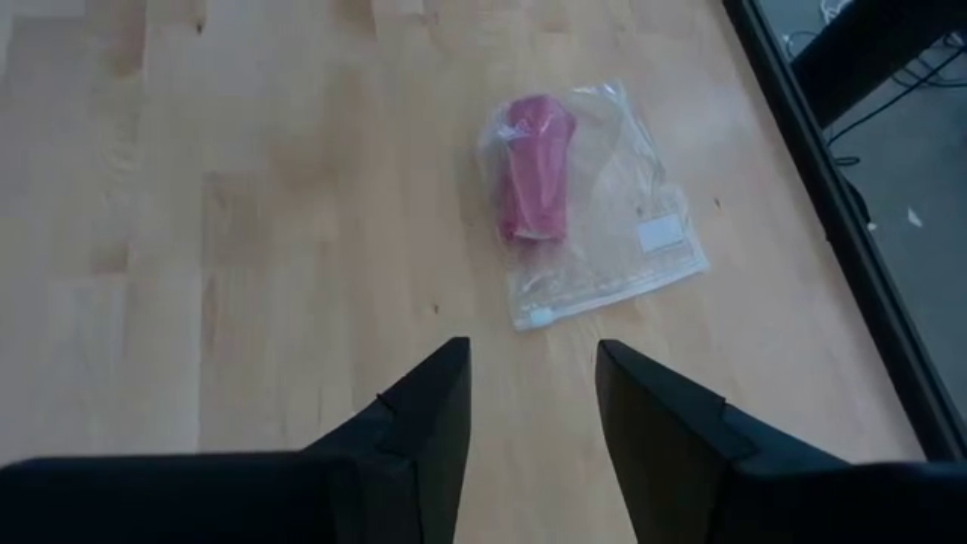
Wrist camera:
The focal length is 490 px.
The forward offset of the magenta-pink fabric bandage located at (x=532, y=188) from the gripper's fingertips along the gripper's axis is 24.5 cm.
